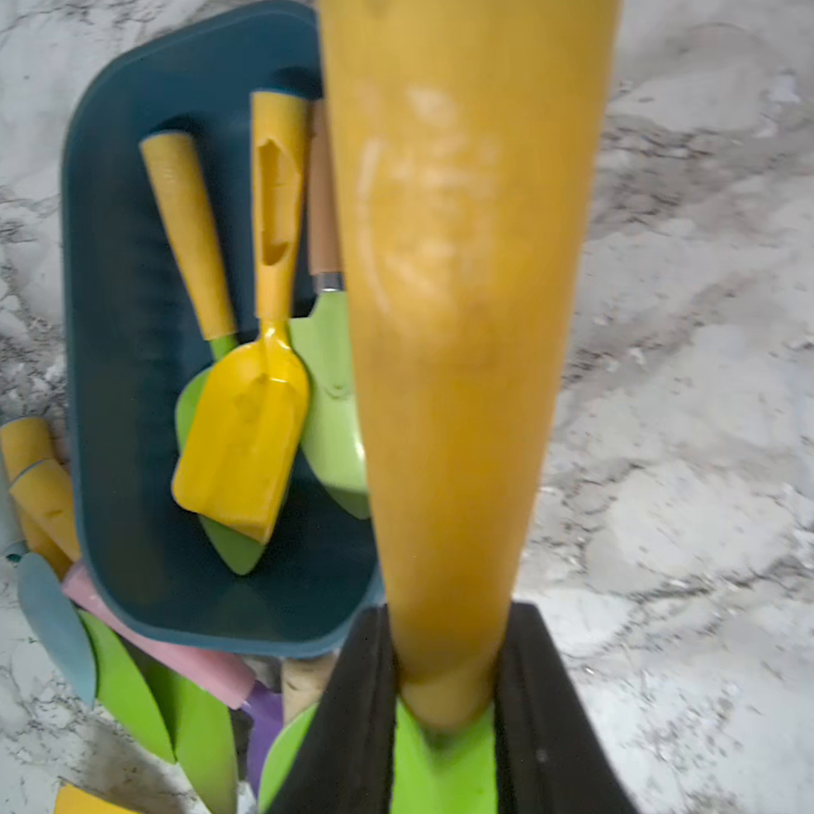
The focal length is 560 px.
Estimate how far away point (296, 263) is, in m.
0.28
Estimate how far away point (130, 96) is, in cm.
26.4
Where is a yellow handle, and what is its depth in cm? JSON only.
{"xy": [166, 150], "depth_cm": 28.1}
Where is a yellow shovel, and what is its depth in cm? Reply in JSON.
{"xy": [232, 473], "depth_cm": 27.8}
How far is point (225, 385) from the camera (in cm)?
28.8
